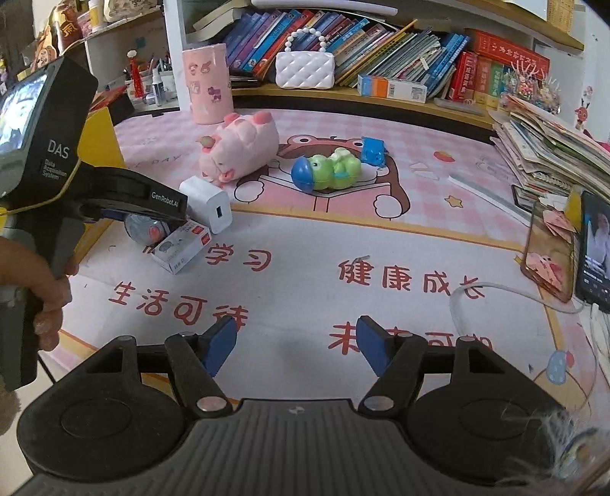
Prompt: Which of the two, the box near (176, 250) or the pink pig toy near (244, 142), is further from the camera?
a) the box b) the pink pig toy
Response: b) the pink pig toy

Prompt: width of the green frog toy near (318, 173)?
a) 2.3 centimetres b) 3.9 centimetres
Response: b) 3.9 centimetres

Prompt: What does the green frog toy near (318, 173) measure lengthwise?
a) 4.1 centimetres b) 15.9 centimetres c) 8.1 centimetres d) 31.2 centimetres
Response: c) 8.1 centimetres

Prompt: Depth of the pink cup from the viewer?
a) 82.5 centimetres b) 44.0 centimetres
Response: b) 44.0 centimetres

